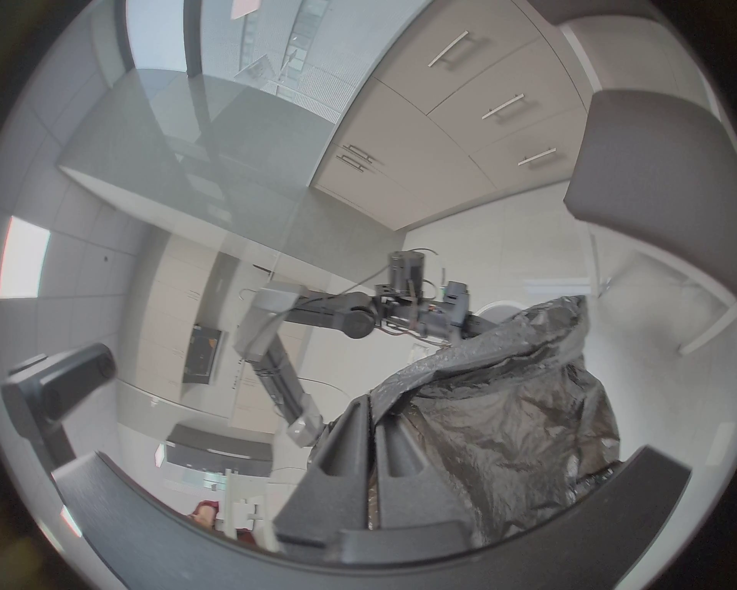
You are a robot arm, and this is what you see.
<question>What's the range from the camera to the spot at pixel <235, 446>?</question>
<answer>It's roughly 221.9 cm from the lens.</answer>
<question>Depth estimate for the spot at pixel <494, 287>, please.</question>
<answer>73.2 cm from the camera.</answer>
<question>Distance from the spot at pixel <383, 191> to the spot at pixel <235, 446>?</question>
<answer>My estimate is 378.0 cm.</answer>
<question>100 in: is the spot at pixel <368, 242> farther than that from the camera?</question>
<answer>nope</answer>
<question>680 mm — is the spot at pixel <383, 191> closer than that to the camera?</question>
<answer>nope</answer>
